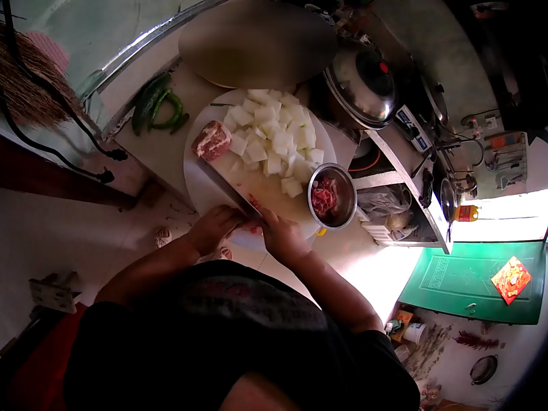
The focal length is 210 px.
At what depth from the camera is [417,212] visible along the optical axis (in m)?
1.354

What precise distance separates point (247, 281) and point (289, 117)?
1.262ft

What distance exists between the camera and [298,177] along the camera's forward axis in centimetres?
50.8

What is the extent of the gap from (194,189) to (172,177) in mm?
66

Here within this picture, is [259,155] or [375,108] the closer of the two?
[259,155]

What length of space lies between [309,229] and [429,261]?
223.1 centimetres

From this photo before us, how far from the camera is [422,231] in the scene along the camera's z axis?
53.55 inches

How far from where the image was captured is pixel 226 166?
44.2cm

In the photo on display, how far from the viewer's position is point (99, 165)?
41.2cm

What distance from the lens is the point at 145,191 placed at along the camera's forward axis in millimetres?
993

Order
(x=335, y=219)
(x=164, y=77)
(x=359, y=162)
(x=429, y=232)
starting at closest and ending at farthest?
(x=164, y=77)
(x=335, y=219)
(x=359, y=162)
(x=429, y=232)

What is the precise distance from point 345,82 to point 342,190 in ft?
1.069

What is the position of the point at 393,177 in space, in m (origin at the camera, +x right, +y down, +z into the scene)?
(0.647, -0.145, 0.996)

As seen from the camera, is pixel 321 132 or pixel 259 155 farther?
pixel 321 132

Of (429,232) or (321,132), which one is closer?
(321,132)

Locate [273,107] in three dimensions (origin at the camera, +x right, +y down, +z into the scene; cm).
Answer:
(0.2, -23.1, 46.0)

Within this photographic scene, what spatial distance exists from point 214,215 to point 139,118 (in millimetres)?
276

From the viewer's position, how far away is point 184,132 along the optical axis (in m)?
0.425

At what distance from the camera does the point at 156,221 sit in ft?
3.424

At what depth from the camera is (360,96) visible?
559 mm

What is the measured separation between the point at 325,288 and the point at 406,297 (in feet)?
7.388

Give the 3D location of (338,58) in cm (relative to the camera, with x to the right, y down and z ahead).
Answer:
(20.8, -43.9, 50.0)

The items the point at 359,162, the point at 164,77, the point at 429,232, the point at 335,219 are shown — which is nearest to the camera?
the point at 164,77
